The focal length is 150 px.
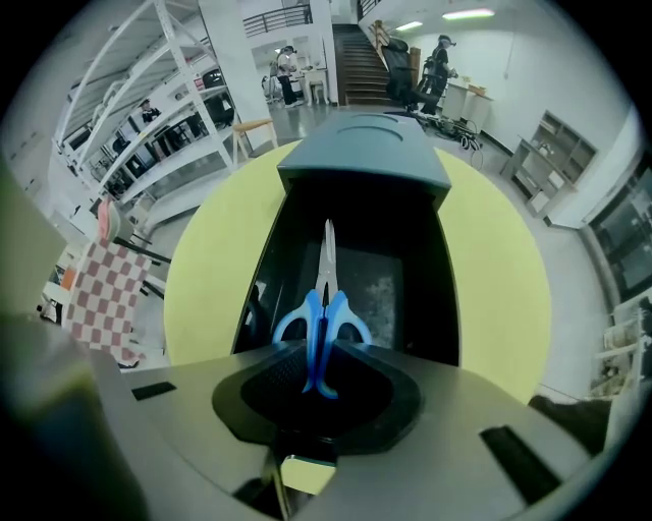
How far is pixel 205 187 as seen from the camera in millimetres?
1239

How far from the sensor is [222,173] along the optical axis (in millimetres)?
1268

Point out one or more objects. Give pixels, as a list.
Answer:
- scissors (326, 306)
- open box (433, 306)
